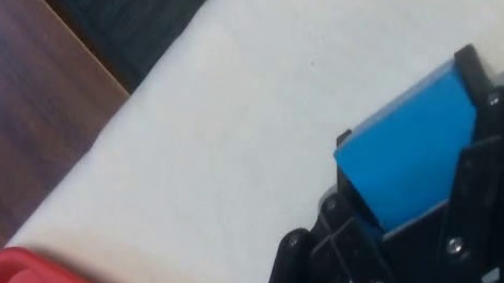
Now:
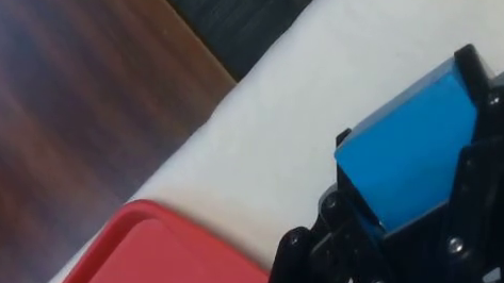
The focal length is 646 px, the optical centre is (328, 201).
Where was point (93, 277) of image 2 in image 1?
out of view
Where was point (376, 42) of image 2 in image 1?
[287, 45]
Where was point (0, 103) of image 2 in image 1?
out of view
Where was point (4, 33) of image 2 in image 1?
out of view
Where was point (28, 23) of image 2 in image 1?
out of view
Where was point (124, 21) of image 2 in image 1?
out of view
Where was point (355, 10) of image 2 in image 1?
[259, 5]
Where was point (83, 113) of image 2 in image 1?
out of view
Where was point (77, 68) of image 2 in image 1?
out of view
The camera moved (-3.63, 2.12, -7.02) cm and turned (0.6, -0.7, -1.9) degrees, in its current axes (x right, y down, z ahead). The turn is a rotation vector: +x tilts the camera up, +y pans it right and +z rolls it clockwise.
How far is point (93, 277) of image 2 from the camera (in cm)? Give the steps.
In image 1: out of view, so can't triangulate
Depth ≈ 42.0 cm
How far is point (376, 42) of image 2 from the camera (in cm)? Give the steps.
In image 1: (287, 45)
Lens distortion: small
With the camera's turn undone = (287, 45) rotated by (-0.6, 0.7, 1.9) degrees = (300, 51)
Parallax in x = 300 − 376 = -76 px
Pixels from centre = 300 − 328 = -28 px
Depth = (focal length × move right − pixels from centre × move ahead) / parallax = (646 × (-3.63) − (-28) × (-7.02)) / (-76) = (-2344.98 − 196.56) / (-76) = -2541.54 / (-76) = 33.4 cm
